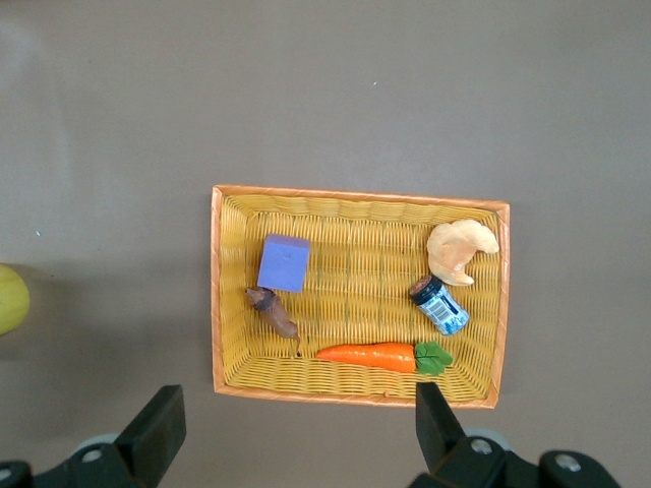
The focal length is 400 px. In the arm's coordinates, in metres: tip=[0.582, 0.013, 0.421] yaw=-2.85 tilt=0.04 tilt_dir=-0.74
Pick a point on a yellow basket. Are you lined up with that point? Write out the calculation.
Yellow basket: pixel (367, 238)
Where the gripper would land: (323, 262)
Offset right in the picture ≈ 0.065 m
Offset up in the picture ≈ 0.035 m
Picture right, in the arm's axes = (cos(yaw), sin(yaw)) = (cos(-2.85), sin(-2.85)) = (-0.958, -0.287)
Picture up, in the arm's axes = (-sin(yaw), cos(yaw)) = (0.287, -0.958)
Move = offset right · picture right + offset up · picture up = 0.065 · (-0.958, -0.287) + 0.035 · (0.287, -0.958) = (-0.052, -0.052) m
Goal = tip + move = (0.582, 0.013) + (-0.052, -0.052) = (0.530, -0.039) m
Length of the move = √((-0.052)² + (-0.052)²) = 0.074 m
Lined up (within 0.02 m)? 0.074 ≥ 0.02, so no
